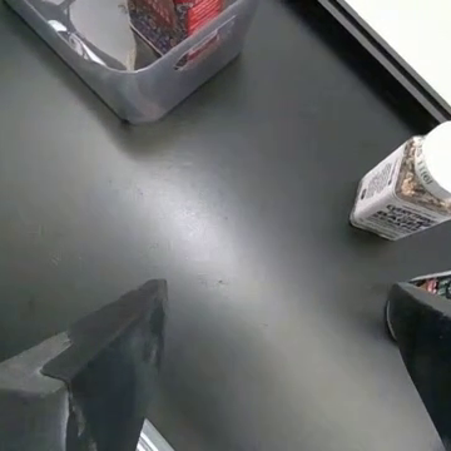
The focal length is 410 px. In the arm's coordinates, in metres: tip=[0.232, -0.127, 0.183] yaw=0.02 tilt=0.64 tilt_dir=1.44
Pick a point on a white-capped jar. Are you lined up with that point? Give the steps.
White-capped jar: at (426, 182)
Going straight down, the gripper lands at: (226, 326)
Error right in the image ≈ 0.101 m
Error up in the image ≈ 0.074 m
Image right, in the arm's axes = (cos(yaw), sin(yaw)) = (cos(0.02), sin(0.02)) = (1.000, 0.020)
Image up, in the arm's axes = (-sin(yaw), cos(yaw)) = (-0.020, 1.000)
Move = error right × image right + error up × image up = 0.101 × (1.000, 0.020) + 0.074 × (-0.020, 1.000) = (0.100, 0.076) m
Goal = tip + move = (0.232, -0.127) + (0.100, 0.076) = (0.332, -0.051) m
Length of the move = √(0.100² + 0.076²) = 0.126 m
Lined up (within 0.02 m)? 0.126 ≥ 0.02, so no
